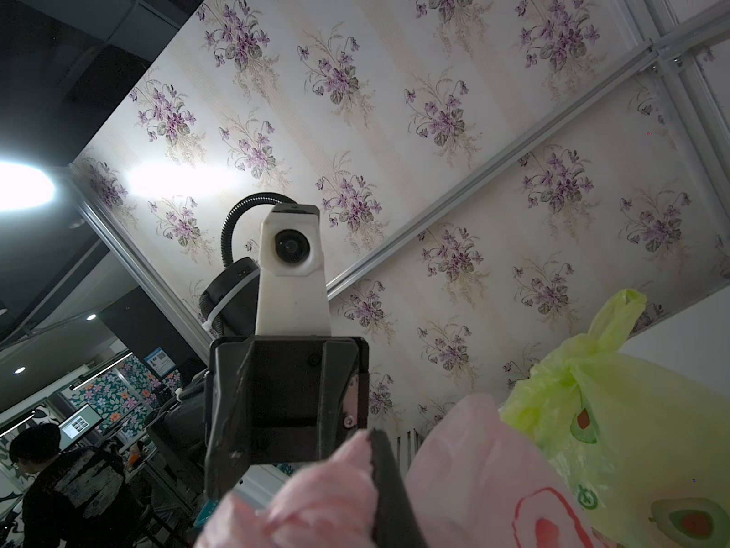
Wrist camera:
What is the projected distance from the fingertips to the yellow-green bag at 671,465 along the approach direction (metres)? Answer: 0.105 metres ahead.
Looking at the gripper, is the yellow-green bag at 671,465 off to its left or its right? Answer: That's right.
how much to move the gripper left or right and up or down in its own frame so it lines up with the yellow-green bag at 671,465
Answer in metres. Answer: It's 0.262 metres to the right and 0.166 metres down.
